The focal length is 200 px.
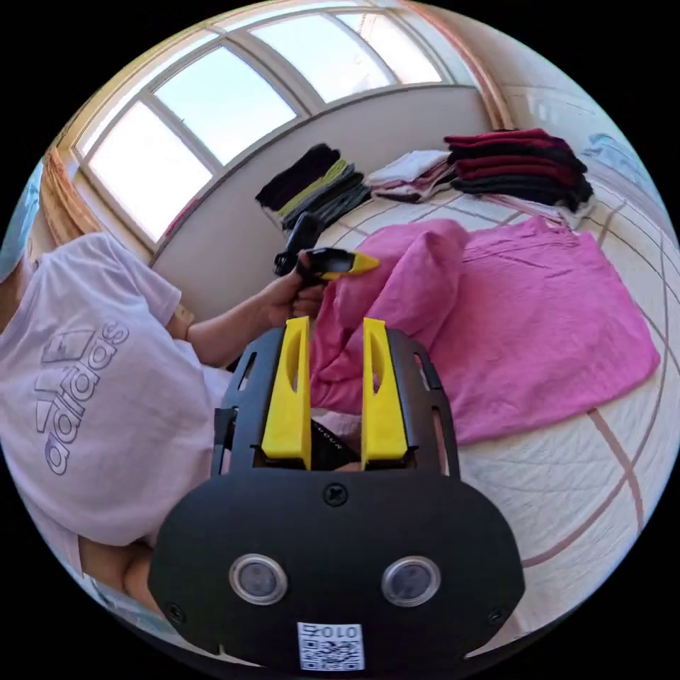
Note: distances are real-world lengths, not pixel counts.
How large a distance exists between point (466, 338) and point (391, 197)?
57.5 centimetres

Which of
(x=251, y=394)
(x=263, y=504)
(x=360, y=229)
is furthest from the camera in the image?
(x=360, y=229)

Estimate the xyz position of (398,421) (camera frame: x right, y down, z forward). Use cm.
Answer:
(2.1, 2.8, 6.8)

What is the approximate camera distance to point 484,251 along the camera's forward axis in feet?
0.760

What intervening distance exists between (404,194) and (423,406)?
2.034ft

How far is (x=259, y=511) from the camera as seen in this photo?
39 mm

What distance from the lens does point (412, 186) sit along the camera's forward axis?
0.418 m

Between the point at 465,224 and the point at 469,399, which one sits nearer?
the point at 469,399

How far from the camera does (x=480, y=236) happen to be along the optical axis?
0.825ft

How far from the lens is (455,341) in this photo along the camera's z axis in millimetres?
202

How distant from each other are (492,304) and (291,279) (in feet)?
0.840

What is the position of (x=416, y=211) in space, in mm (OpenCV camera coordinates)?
(191, -340, 413)

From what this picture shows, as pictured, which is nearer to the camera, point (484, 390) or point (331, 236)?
point (484, 390)

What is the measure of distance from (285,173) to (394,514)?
0.862m

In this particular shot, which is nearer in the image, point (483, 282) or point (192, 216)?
point (483, 282)

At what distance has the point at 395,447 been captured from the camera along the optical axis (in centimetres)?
6.1

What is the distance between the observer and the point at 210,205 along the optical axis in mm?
839

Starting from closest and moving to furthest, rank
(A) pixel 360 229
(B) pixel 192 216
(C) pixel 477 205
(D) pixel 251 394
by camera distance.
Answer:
(D) pixel 251 394 → (C) pixel 477 205 → (A) pixel 360 229 → (B) pixel 192 216

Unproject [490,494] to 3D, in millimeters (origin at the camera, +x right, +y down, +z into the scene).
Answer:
(150, 148, 129)

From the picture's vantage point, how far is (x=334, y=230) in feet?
1.983

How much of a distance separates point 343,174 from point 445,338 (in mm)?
744

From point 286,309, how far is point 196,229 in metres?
1.207

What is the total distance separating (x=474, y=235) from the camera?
26.0 cm
